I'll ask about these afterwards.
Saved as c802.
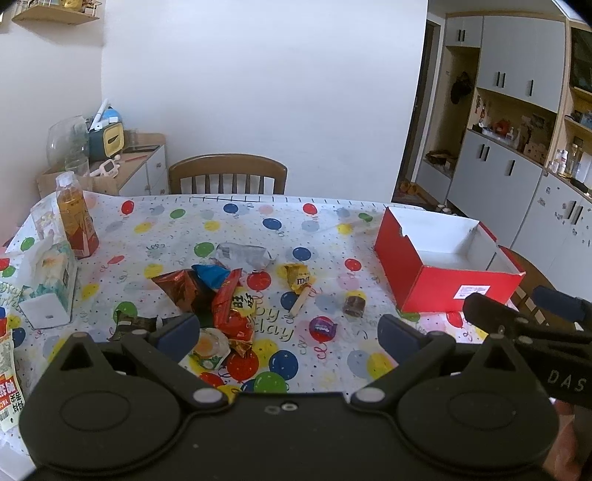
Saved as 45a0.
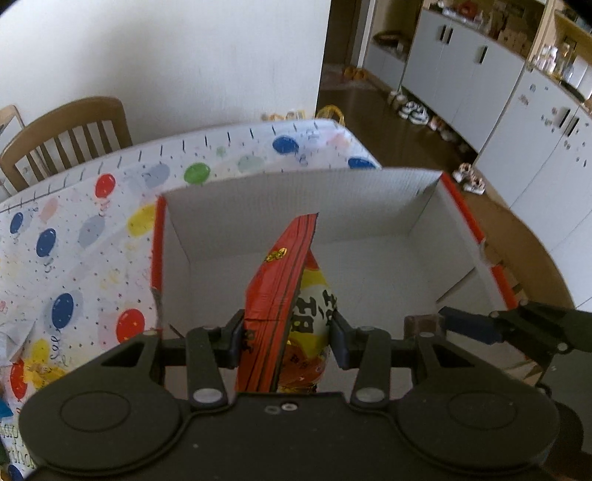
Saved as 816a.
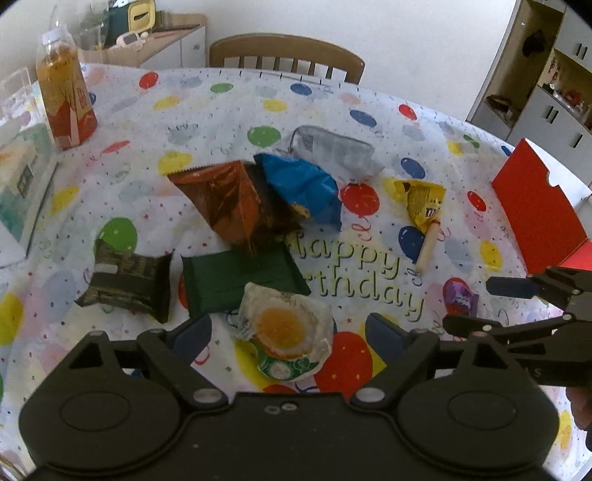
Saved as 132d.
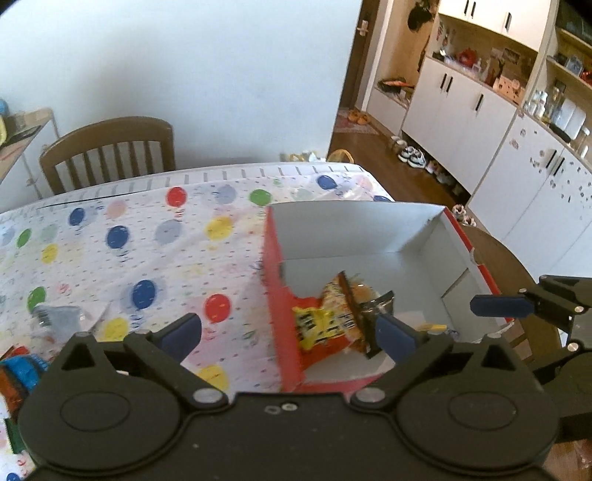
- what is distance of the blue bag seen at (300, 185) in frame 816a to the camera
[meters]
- 0.211 m.
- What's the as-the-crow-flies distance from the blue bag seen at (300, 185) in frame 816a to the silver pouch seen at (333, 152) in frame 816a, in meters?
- 0.102 m.
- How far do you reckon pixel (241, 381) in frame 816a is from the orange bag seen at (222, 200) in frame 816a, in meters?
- 0.129 m.
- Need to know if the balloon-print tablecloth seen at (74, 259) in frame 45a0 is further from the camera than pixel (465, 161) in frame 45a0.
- No.
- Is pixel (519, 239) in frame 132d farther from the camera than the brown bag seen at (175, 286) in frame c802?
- Yes.
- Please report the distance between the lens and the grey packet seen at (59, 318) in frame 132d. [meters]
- 0.260 m.
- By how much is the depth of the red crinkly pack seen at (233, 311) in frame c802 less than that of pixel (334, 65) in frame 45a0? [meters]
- 1.987 m.
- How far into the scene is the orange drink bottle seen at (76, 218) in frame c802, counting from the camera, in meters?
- 0.429 m.
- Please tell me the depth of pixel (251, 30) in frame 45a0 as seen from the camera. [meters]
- 0.746 m.
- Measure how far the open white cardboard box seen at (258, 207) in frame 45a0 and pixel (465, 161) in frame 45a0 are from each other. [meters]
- 2.021 m.
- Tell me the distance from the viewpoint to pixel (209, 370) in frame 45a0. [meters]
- 0.072 m.
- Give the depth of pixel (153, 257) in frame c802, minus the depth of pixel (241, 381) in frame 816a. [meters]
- 0.343 m.
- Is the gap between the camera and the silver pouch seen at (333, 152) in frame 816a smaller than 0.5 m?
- Yes.
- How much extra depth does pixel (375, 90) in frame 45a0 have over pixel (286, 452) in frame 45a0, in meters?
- 2.146 m.
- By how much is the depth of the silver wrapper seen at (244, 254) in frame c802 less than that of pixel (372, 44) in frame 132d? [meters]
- 1.636 m.
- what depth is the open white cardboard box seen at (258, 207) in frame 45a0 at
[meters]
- 0.244 m.
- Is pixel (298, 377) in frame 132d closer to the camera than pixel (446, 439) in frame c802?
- No.
